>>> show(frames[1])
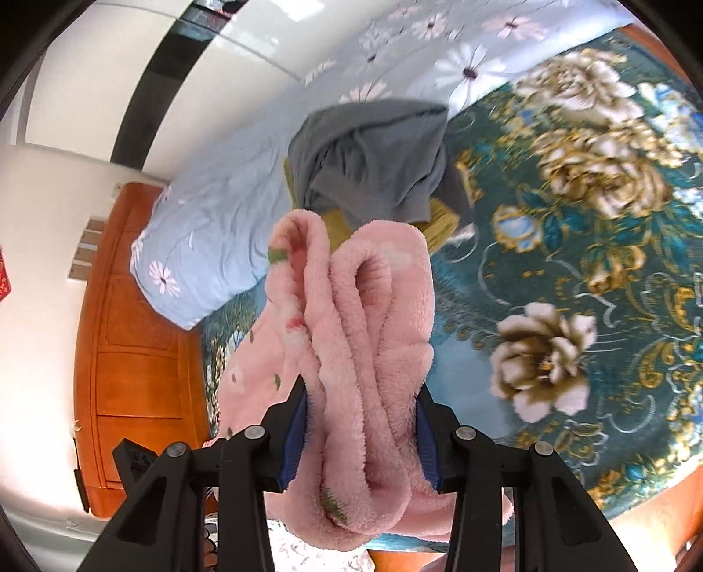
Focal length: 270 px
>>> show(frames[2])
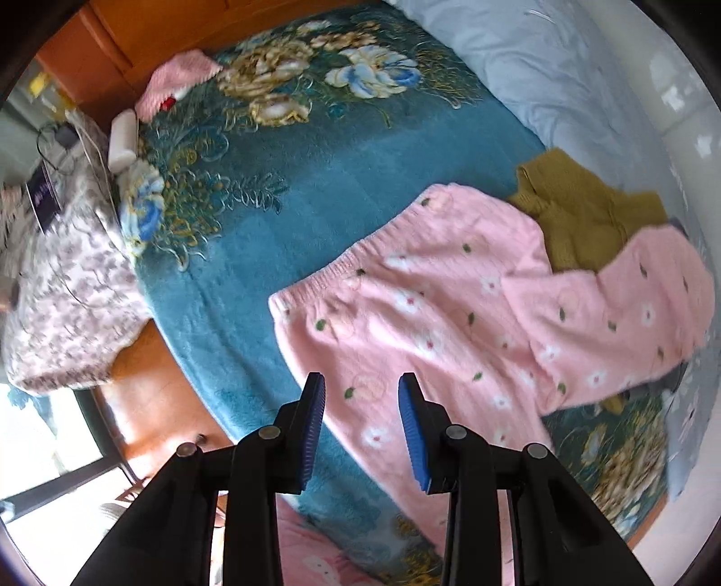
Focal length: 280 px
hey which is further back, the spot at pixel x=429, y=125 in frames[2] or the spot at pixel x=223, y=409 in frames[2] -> The spot at pixel x=429, y=125 in frames[2].
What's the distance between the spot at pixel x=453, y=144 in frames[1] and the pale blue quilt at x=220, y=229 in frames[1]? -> 28.5 inches.
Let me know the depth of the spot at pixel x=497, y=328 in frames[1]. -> 13.4 inches.
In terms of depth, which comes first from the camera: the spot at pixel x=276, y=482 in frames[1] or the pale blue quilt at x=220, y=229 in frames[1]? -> The spot at pixel x=276, y=482 in frames[1].
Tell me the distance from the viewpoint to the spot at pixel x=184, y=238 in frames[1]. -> 32.6 inches.
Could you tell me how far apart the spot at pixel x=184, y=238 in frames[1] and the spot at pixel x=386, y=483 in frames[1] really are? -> 40.3 inches.
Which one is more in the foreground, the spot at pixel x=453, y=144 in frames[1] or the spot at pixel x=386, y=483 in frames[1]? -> The spot at pixel x=386, y=483 in frames[1].
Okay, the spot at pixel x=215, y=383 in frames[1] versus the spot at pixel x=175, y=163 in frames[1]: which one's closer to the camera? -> The spot at pixel x=215, y=383 in frames[1].
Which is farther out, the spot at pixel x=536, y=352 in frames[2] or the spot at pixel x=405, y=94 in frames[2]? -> The spot at pixel x=405, y=94 in frames[2].
